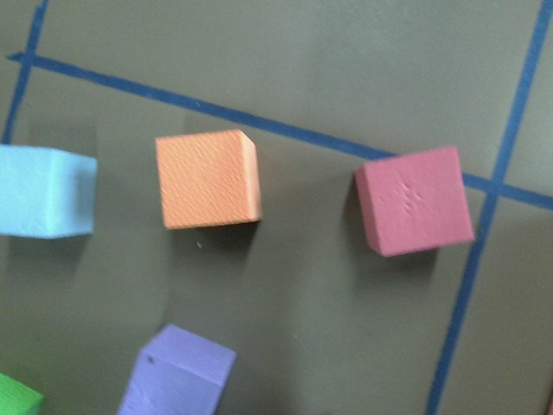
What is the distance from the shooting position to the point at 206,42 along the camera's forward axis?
32.6 centimetres

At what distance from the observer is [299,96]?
320mm

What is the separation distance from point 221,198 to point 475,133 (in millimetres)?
202

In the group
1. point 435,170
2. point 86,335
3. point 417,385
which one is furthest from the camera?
point 86,335

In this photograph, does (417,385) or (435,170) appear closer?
(435,170)

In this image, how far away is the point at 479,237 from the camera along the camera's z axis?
0.310m

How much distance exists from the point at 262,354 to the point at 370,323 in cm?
9.0

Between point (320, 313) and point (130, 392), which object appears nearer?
point (130, 392)

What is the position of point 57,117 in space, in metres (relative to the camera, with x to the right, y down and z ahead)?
(-0.186, -0.075, 0.338)

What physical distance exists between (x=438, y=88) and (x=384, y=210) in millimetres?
121

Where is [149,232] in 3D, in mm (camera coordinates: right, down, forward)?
(-106, 21, 331)

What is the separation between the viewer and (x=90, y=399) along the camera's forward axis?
336mm

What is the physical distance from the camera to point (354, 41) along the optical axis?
0.316 meters

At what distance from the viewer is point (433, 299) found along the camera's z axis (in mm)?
313

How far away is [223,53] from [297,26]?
6.3 cm

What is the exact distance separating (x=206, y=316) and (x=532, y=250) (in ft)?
0.856

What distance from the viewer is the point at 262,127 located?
0.323 metres

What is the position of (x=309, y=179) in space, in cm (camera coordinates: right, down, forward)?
(2.6, -2.1, 32.0)

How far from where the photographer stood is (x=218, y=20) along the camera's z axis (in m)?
0.325

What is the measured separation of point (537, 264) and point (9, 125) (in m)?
0.445

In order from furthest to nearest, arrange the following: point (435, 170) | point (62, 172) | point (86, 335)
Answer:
point (86, 335), point (62, 172), point (435, 170)

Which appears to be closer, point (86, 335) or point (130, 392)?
point (130, 392)

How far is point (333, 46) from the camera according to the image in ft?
1.042
